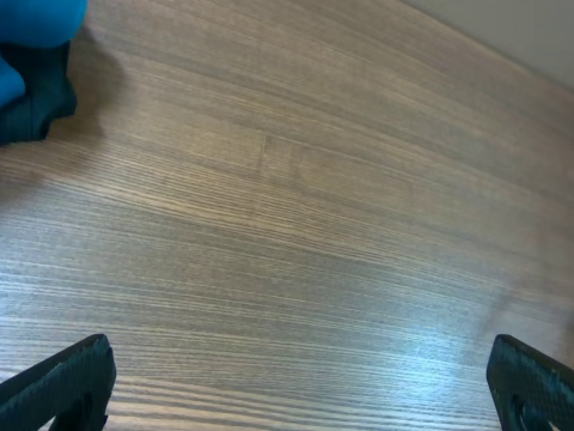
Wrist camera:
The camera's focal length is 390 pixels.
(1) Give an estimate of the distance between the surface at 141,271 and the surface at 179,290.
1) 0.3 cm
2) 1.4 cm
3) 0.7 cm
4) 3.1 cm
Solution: 4)
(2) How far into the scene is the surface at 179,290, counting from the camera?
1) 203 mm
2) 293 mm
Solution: 2)
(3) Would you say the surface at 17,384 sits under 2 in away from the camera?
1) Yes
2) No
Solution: 2)
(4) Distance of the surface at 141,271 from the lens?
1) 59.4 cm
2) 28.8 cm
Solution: 2)
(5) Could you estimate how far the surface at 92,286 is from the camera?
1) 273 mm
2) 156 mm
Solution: 1)
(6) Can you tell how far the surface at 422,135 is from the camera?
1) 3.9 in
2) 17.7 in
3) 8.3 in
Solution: 2)
